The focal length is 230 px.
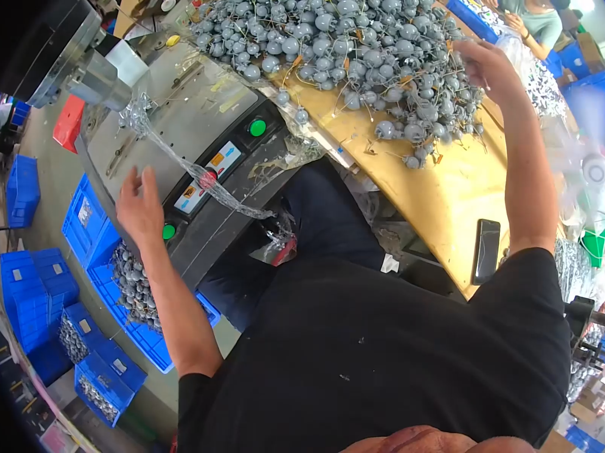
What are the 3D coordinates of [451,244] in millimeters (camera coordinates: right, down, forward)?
(314, 36, 419)

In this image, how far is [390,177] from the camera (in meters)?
0.410

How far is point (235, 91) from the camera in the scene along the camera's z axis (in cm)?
38.9

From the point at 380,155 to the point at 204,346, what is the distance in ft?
1.522

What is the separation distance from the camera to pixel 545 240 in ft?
0.587

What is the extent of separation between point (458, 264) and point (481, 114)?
0.388 meters

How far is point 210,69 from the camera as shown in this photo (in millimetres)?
385

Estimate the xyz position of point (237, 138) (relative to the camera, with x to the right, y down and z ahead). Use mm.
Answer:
(-131, -173, 424)

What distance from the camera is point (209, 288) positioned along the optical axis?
1.718 ft

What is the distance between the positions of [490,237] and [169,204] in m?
0.697

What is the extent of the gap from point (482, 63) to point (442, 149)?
23.9 cm

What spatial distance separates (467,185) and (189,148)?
1.917ft

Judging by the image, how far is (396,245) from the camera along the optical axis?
1207mm

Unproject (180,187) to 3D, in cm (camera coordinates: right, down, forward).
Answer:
(-23.5, -7.6, 39.8)

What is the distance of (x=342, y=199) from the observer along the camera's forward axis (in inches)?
20.34

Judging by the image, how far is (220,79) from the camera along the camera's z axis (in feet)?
1.268

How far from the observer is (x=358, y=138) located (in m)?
0.410

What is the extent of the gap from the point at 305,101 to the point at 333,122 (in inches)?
2.74
